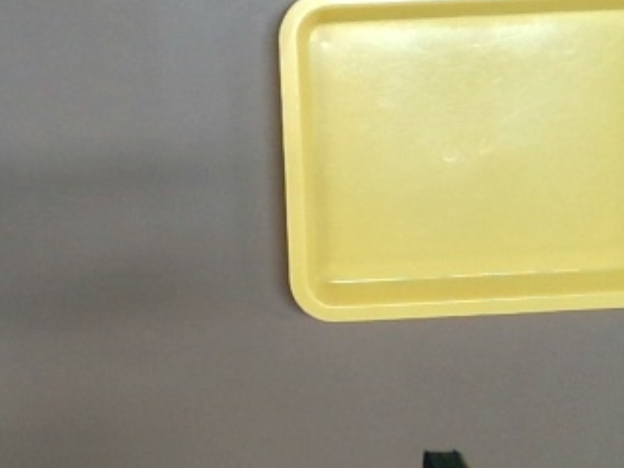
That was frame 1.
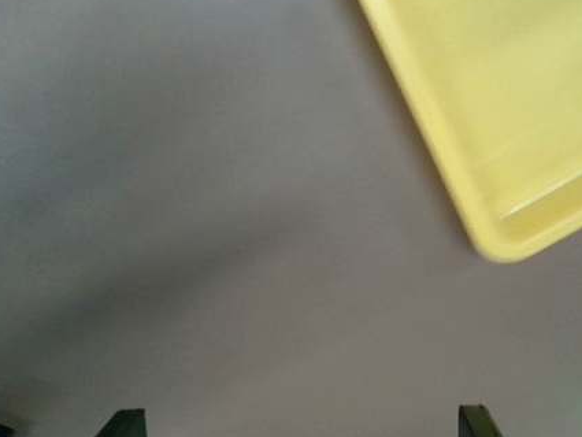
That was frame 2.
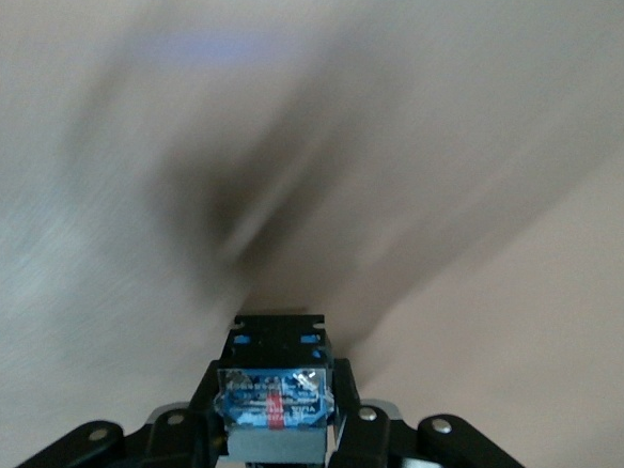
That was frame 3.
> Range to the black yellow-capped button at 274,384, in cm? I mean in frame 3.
12.1 cm.
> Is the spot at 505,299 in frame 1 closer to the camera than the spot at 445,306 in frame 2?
No.
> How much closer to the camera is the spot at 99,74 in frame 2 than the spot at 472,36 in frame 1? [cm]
27.5 cm.
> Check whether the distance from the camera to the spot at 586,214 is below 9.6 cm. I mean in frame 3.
No.
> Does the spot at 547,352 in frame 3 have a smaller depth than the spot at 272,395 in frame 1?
Yes.
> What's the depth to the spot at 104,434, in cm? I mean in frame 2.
13.6 cm.
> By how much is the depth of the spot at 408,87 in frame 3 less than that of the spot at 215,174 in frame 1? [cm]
49.3 cm.
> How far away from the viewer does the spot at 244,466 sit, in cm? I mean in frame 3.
20.0 cm.
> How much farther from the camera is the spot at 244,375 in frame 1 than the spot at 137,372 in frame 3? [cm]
49.6 cm.
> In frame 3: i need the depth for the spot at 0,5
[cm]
10.1 cm.
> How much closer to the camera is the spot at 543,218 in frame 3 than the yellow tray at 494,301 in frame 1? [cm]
48.1 cm.
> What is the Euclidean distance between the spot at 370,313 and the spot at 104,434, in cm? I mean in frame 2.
31.3 cm.
